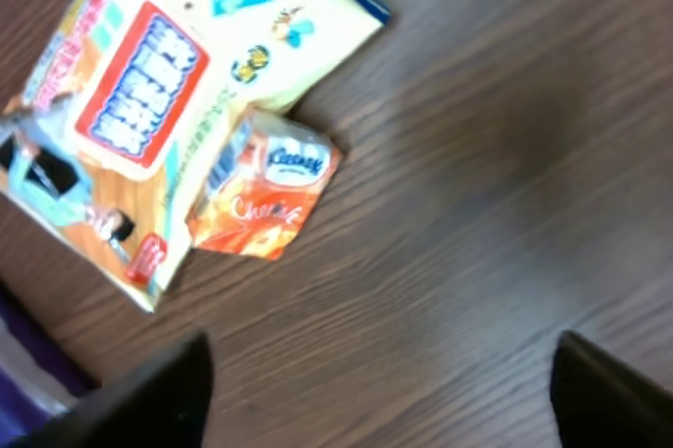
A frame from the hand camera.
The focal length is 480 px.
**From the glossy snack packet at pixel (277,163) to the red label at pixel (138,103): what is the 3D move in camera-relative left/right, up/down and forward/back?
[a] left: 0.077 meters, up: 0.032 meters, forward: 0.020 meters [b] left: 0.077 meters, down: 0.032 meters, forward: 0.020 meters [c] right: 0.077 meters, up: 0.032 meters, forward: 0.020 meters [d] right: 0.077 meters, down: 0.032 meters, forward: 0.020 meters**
[a]

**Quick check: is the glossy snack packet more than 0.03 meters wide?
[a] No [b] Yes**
[b]

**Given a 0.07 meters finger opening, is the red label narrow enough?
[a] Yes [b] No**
[a]

